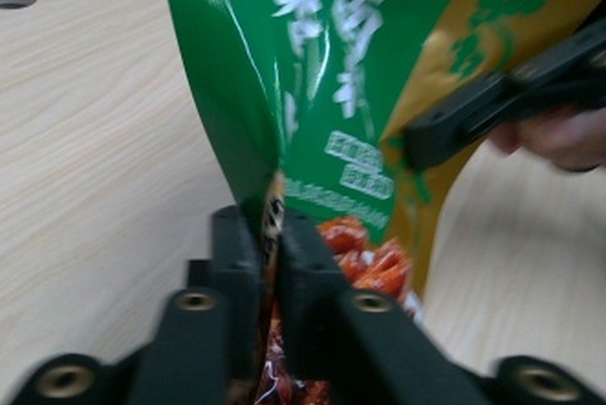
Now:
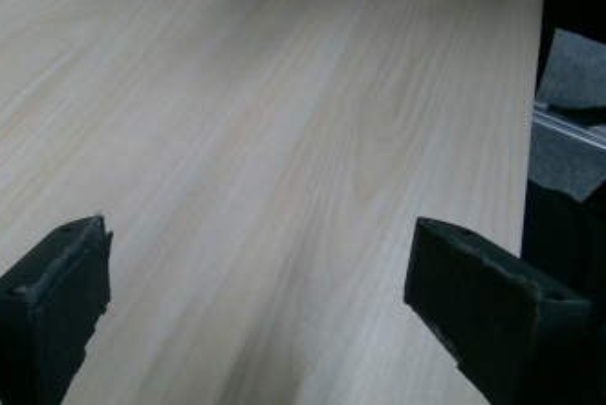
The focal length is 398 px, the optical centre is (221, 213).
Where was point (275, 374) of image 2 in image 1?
out of view
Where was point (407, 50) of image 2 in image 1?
[488, 298]
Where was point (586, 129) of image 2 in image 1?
out of view
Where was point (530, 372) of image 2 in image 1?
on the gripper
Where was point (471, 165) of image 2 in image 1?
out of view
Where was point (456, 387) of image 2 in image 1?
out of view
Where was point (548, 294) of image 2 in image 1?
on the gripper
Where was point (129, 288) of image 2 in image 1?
out of view
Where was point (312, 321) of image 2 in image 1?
out of view
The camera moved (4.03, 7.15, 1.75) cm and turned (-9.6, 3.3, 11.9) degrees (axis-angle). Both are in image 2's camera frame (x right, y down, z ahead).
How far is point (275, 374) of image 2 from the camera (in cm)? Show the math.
Same point in image 1: out of view, so can't triangulate
Depth ≈ 13.1 cm
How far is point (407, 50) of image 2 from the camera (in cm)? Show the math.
Same point in image 1: (488, 298)
Lens distortion: small
Corrected for the turn = (488, 298) rotated by (9.6, -3.3, -11.9) degrees = (458, 177)
Disparity in y = 177 - 50 = 127 px
Pixels from centre = 177 - 213 = -36 px
Depth = (focal length * move down - pixels from centre * move ahead) / disparity = (398 * 7.15 - (-36) * 1.75) / 127 = (2845.7 - (-63)) / 127 = 2908.7 / 127 = 22.9 cm
